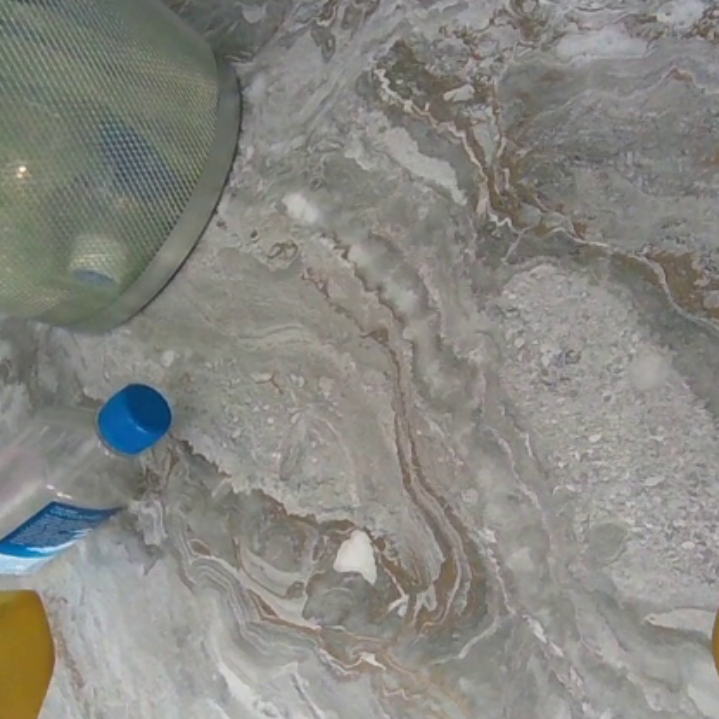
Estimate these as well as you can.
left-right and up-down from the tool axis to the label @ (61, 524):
left by 15.9 centimeters / down by 14.5 centimeters
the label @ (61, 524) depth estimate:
33.8 centimeters
